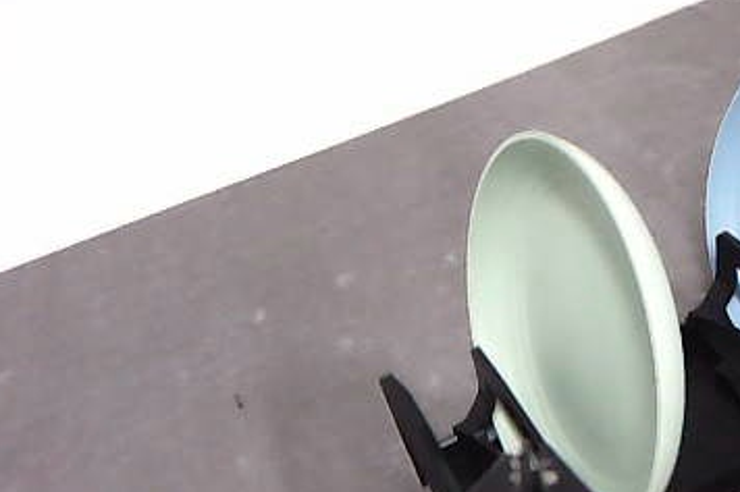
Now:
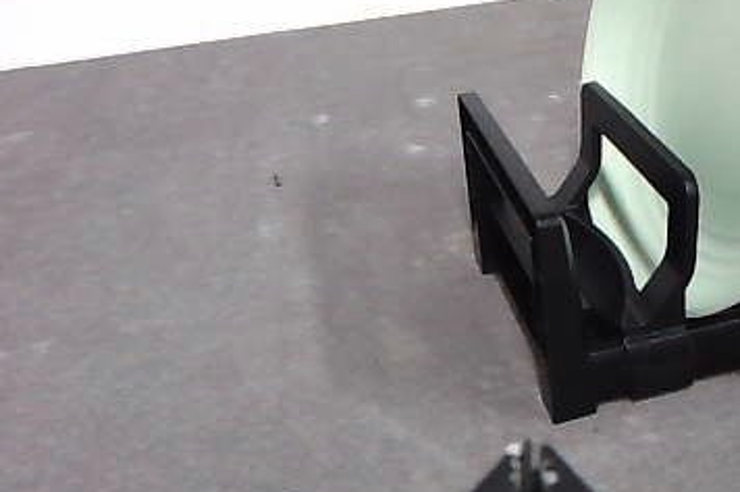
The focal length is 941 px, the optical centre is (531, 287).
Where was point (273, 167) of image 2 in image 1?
[232, 384]
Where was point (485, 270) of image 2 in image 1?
[425, 484]
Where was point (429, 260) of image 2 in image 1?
[379, 476]
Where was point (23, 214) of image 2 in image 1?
[39, 476]
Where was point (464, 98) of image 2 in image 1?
[382, 376]
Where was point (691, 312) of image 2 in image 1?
out of view
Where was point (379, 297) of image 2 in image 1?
out of view
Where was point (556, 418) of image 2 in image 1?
out of view
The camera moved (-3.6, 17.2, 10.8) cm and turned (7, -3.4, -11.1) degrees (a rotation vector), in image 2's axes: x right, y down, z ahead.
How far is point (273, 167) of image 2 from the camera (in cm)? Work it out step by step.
In image 1: (232, 384)
Lens distortion: small
Without the rotation = (232, 384) rotated by (-7, 3.4, 11.1) degrees = (264, 444)
Shift in y = 444 - 167 = 277 px
Pixels from centre = 444 - 287 = 157 px
Depth = (focal length · move down - pixels from centre · move ahead) / shift = (941 · 17.2 - 157 · 10.8) / 277 = (16185.2 - 1695.6) / 277 = 14489.6 / 277 = 52.3 cm
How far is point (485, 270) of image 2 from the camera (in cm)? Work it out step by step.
In image 1: (425, 484)
Lens distortion: small
Without the rotation = (425, 484) rotated by (-7, 3.4, 11.1) degrees = (430, 586)
Shift in y = 586 - 270 = 316 px
Pixels from centre = 586 - 287 = 299 px
Depth = (focal length · move down - pixels from centre · move ahead) / shift = (941 · 17.2 - 299 · 10.8) / 316 = (16185.2 - 3229.2) / 316 = 12956 / 316 = 41.0 cm
